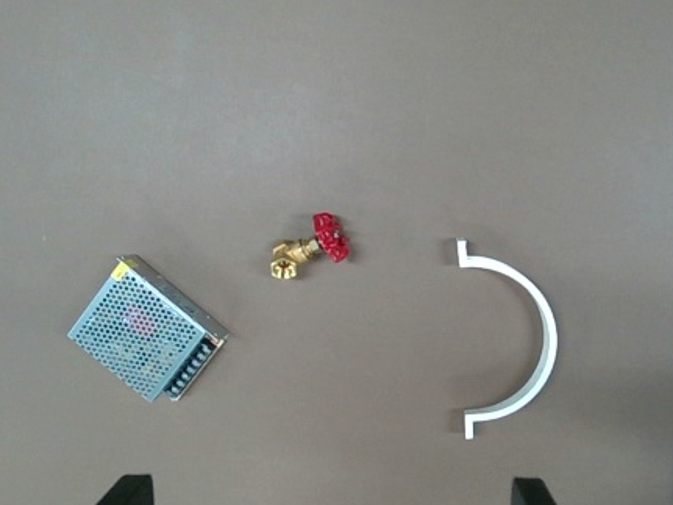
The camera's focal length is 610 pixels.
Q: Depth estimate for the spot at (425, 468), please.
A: 24.4 in
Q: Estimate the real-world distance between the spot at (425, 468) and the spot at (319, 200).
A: 11.7 in
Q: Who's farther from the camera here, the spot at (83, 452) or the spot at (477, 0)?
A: the spot at (83, 452)
